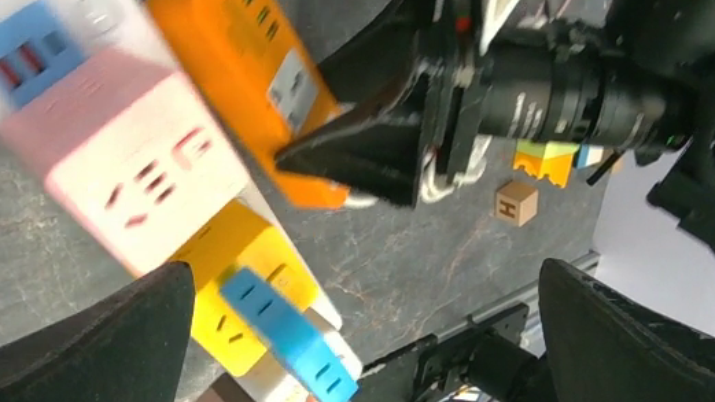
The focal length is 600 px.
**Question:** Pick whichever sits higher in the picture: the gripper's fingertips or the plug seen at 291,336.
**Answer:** the gripper's fingertips

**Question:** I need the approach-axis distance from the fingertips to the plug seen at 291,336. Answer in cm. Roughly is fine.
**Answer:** 3 cm

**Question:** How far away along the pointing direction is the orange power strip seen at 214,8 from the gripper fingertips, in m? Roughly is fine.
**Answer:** 0.15 m

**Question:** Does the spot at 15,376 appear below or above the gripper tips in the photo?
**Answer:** below

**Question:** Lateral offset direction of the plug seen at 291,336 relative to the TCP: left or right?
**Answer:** left

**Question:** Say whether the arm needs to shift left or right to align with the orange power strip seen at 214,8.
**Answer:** left

